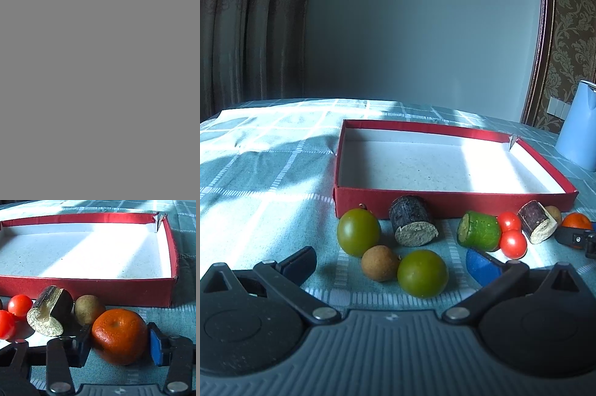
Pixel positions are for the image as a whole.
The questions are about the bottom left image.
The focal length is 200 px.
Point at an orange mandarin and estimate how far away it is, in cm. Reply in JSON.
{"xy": [120, 335], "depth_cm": 12.4}
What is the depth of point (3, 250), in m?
0.307
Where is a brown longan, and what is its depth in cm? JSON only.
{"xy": [88, 309], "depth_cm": 16.5}
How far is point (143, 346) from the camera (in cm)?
12.7
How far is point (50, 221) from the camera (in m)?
0.345
